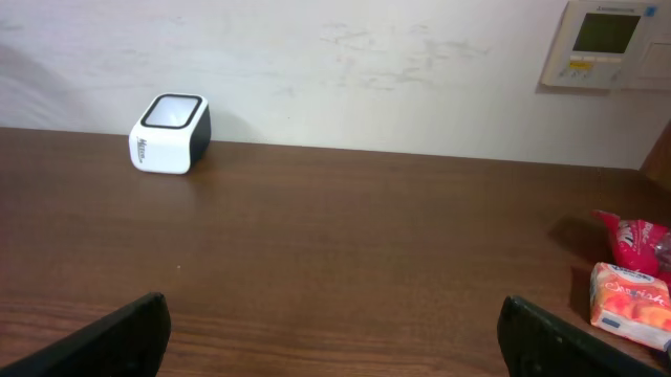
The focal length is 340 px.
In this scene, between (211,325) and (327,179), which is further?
(327,179)

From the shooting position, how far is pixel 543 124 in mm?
610

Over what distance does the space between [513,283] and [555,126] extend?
0.396m

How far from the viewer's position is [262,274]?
1.124 feet

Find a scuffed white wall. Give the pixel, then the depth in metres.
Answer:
[366,72], 0.578 metres

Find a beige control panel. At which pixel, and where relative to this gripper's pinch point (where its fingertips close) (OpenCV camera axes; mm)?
(602,42), offset (425, -263, 436)

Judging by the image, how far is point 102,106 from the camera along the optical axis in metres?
0.619

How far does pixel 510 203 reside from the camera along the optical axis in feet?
1.647

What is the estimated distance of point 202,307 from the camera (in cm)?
30.3

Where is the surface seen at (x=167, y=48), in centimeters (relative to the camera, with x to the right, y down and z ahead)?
(-27.8, -23.4, 56.9)

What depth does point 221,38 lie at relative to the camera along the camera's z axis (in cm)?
55.9

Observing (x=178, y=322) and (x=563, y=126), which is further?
(x=563, y=126)

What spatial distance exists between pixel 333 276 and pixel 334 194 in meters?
0.168

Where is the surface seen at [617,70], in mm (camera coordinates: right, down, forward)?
(466, -191, 552)

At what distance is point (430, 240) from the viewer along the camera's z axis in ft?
1.349

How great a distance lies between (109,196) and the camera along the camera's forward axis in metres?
0.451

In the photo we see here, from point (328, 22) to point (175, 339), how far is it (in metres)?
0.487

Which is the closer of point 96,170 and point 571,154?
point 96,170

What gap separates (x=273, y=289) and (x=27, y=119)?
2.118ft
